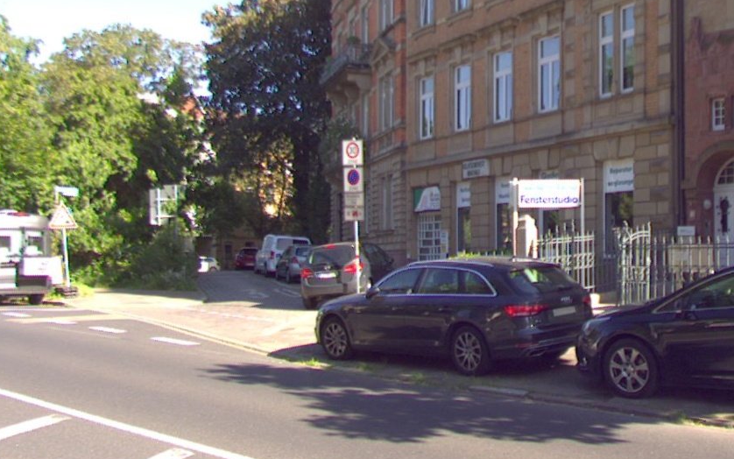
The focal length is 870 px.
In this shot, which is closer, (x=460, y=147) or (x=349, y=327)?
(x=349, y=327)

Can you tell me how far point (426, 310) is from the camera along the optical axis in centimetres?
1155

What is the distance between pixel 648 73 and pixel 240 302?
12.3m

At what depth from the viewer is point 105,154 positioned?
137ft

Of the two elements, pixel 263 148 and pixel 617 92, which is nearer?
pixel 617 92

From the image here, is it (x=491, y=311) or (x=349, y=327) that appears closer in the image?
(x=491, y=311)

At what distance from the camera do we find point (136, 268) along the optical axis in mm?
34904

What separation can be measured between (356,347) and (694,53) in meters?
11.7

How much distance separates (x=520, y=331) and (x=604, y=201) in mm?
13139

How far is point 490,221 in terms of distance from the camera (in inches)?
1079

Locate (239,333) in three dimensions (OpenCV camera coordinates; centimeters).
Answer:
(-231, 190, 1699)

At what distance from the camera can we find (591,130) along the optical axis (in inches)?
883

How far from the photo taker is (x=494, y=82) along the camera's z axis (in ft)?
90.2

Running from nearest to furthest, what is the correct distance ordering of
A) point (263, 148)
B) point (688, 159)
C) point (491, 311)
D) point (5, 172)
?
point (491, 311)
point (688, 159)
point (5, 172)
point (263, 148)

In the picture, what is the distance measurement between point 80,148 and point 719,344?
36.8 metres

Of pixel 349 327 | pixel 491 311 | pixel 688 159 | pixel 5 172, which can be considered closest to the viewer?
pixel 491 311

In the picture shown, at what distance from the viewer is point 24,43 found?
183ft

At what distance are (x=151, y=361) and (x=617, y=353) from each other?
22.3 feet

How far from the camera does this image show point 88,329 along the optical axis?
18.2m

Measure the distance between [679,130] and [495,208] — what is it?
27.0ft

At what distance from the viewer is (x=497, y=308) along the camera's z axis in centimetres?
1069

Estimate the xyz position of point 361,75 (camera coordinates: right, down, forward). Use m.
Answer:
(-0.13, -6.28, 37.27)

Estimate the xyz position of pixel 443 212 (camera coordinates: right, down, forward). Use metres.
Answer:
(2.95, -0.62, 32.98)
